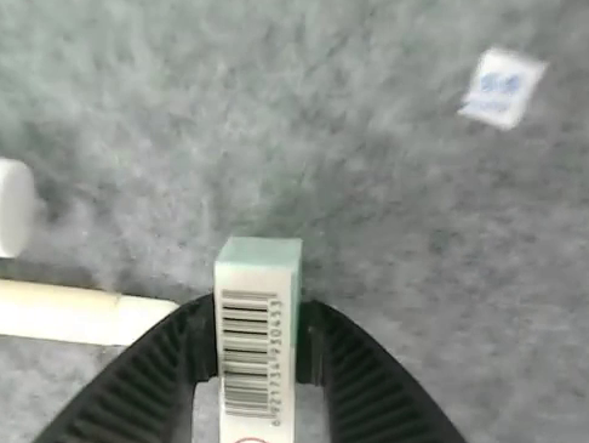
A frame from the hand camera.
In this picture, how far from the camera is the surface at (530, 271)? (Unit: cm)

Roughly 14.3 cm

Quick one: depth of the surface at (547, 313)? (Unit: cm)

Roughly 14.7 cm

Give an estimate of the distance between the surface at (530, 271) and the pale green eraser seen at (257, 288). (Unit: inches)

Roughly 2.9 in

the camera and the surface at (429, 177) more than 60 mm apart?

Yes

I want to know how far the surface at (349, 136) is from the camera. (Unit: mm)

Roughly 129 mm

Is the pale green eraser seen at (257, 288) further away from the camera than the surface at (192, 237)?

No

